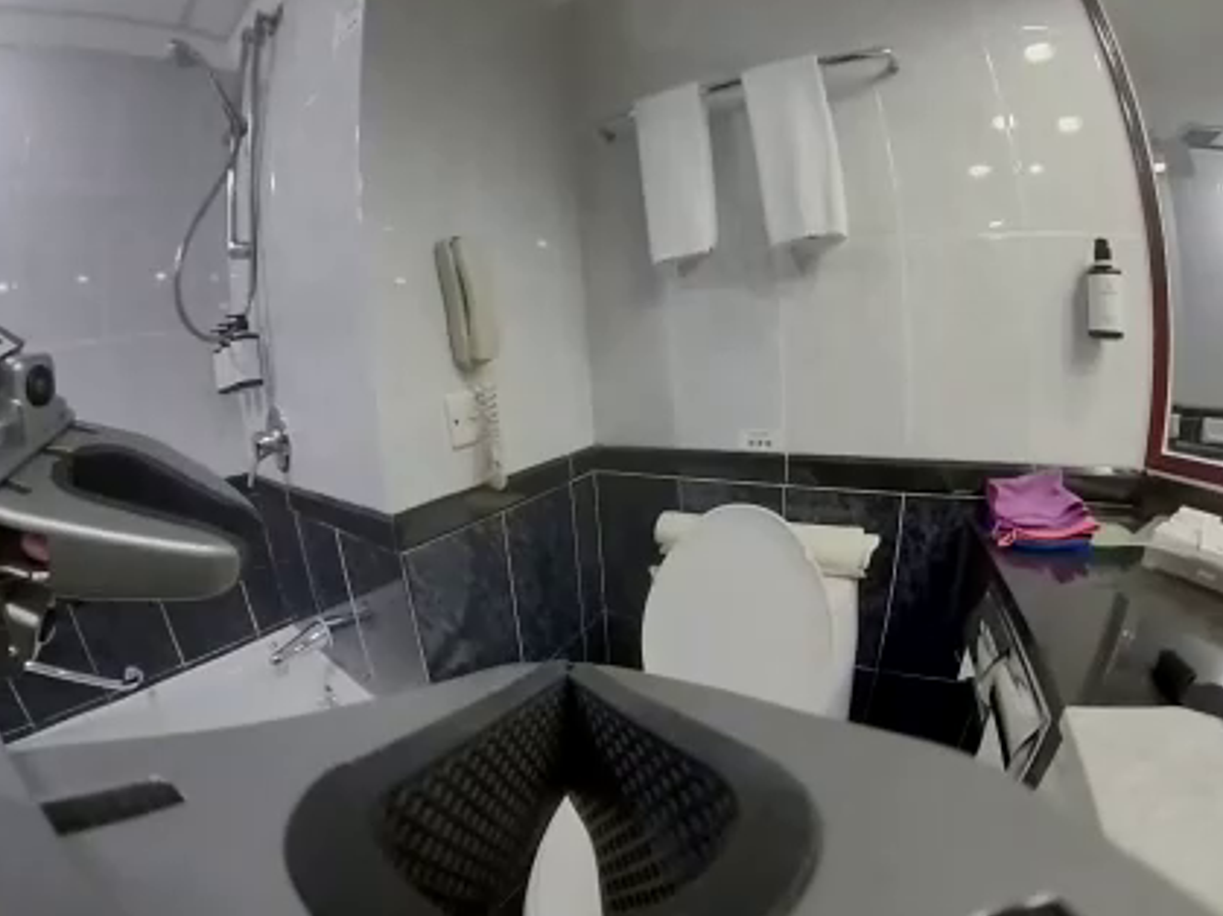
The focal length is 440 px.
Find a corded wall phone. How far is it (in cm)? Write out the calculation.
Location: (462, 266)
Edges: (457, 238), (500, 486)
Apparent size = √((500 − 457)² + (486 − 238)²) = 252 px
Actual size ≈ 41.7 cm
Depth = focal length × actual size ÷ apparent size = 440 × 41.7 ÷ 252 = 72.8 cm
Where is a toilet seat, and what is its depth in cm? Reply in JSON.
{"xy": [739, 596], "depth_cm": 71.8}
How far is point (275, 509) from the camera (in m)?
0.993
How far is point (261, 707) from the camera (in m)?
0.858
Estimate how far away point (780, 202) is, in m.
0.664
